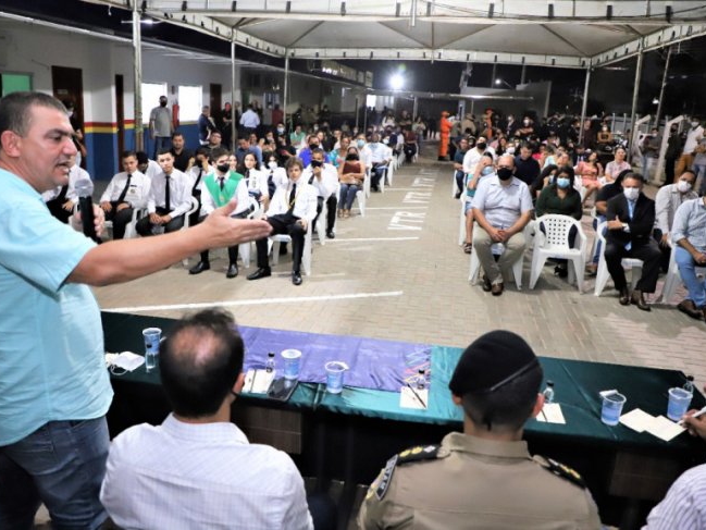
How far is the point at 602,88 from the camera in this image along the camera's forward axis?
94.5ft

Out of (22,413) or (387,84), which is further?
(387,84)

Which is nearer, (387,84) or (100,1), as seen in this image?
(100,1)

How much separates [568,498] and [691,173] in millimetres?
6143

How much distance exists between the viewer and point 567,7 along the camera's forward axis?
7.20 metres

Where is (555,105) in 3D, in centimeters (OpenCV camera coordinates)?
(940, -743, 2792)

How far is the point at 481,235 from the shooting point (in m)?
6.46

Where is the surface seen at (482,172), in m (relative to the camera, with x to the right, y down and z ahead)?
(1.96, -1.40, 9.08)

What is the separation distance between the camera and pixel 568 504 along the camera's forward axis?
143 centimetres

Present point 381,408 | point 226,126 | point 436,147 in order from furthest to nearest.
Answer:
point 436,147 > point 226,126 > point 381,408

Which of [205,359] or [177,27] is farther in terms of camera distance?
[177,27]

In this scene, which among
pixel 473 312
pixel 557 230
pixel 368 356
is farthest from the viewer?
pixel 557 230

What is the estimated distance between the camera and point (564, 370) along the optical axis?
304 cm

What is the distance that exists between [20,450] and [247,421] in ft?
3.61

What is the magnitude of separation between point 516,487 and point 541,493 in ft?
0.20

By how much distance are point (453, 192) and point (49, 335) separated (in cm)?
1223

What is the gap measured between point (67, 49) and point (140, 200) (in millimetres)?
5857

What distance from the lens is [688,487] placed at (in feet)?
5.35

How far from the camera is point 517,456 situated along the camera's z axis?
1.49 meters

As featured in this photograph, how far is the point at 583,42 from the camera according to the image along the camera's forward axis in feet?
37.8

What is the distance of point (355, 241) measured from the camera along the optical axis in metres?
8.59

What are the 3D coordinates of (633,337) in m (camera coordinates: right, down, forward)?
(2.49, 0.65, 5.33)

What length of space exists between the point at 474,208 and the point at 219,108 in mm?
14276
